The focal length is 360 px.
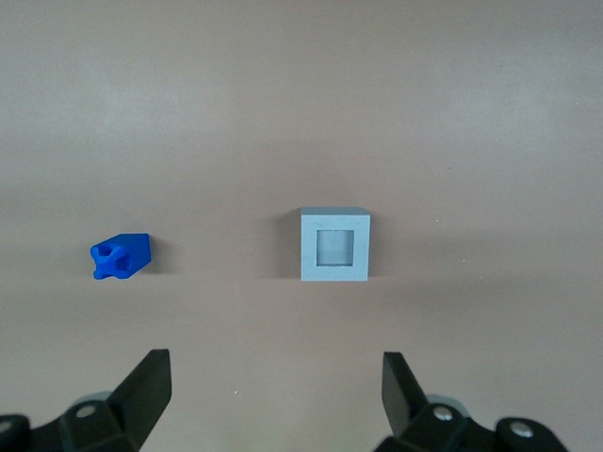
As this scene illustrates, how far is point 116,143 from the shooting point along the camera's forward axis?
52.7 centimetres

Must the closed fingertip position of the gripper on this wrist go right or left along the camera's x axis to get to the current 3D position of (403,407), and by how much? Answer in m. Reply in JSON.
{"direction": "right", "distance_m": 0.039}

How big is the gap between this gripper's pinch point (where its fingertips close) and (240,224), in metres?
0.41

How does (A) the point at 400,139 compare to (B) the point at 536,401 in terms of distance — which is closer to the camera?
(A) the point at 400,139

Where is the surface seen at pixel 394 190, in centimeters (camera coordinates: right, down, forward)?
(13.4, -5.5, 55.0)

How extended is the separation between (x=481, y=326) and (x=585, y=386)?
0.732 ft

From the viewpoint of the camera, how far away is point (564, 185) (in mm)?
555

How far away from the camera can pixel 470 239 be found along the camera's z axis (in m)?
0.57

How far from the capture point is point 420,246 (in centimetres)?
56.7

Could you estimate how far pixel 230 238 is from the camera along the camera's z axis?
1.828 feet

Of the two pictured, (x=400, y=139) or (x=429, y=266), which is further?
(x=429, y=266)

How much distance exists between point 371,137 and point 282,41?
0.606ft

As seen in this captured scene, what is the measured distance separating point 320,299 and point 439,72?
1.258 feet

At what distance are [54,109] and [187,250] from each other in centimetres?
27.5

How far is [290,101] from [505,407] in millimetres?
626

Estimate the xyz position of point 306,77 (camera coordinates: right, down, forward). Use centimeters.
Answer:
(0.1, -21.3, 51.8)

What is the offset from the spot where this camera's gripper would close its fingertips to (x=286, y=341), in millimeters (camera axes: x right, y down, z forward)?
(-21, 134, 436)

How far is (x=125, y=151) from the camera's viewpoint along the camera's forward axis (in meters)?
0.53

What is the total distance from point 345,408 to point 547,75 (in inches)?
24.03

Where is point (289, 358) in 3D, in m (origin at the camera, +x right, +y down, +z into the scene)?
(-0.026, 0.217, 0.596)

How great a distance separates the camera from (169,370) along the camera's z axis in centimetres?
14.3

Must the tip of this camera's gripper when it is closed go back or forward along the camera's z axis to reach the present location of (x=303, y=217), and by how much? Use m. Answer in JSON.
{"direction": "forward", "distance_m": 0.318}

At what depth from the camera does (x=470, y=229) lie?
564 mm

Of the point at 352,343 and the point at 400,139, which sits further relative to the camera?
the point at 352,343

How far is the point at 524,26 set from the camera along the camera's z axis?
0.51 metres
